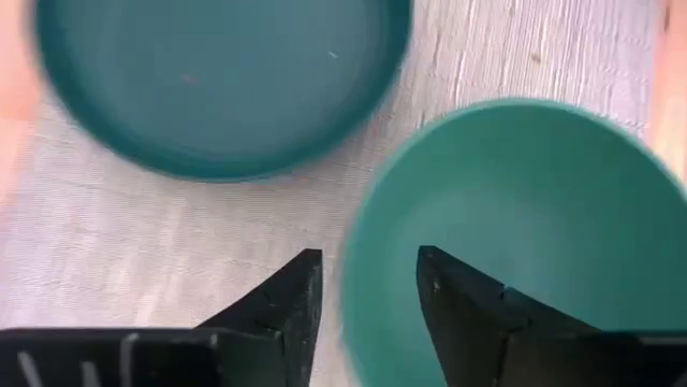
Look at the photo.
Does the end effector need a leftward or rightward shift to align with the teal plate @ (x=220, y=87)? left
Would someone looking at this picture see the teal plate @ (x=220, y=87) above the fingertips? yes
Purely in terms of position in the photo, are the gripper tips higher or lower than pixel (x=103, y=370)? higher
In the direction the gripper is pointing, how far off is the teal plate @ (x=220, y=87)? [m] 0.13 m
